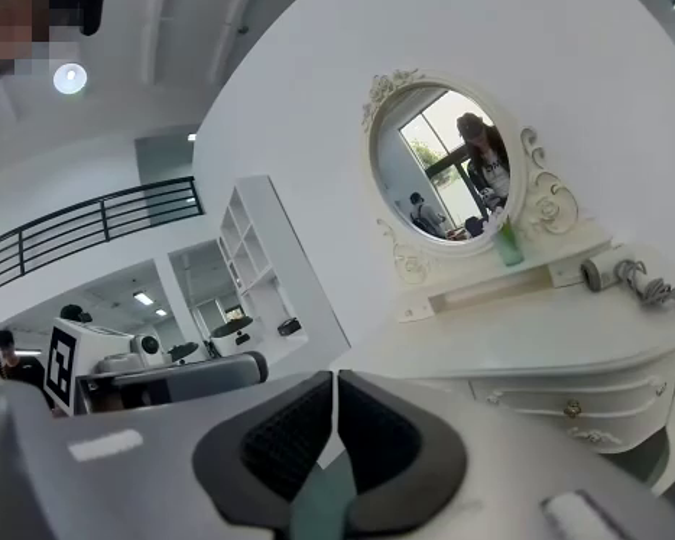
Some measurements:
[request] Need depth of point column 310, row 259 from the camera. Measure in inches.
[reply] 55.0in.
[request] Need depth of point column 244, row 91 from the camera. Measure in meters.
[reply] It's 1.265m away.
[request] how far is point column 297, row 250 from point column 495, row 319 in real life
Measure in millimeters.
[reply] The distance is about 1167mm.
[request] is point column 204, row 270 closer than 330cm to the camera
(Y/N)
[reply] N
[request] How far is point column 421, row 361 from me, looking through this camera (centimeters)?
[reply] That's 51.6cm.
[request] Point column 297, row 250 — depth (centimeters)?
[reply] Its depth is about 140.9cm.
